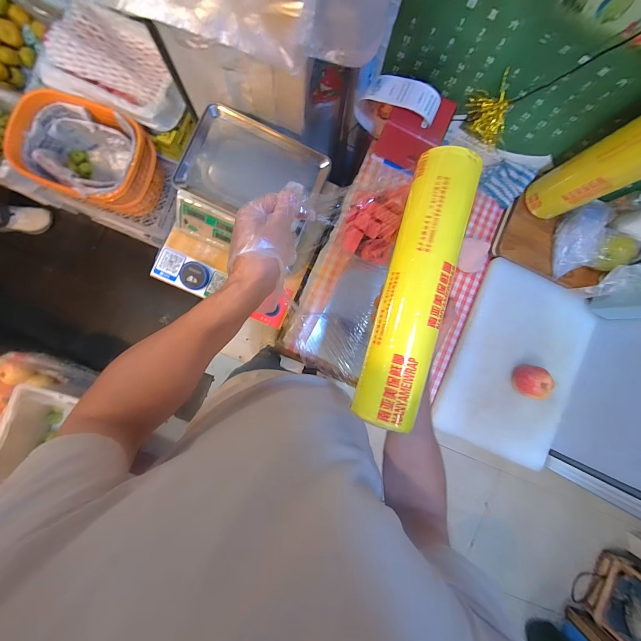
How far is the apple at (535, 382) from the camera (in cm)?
68.1
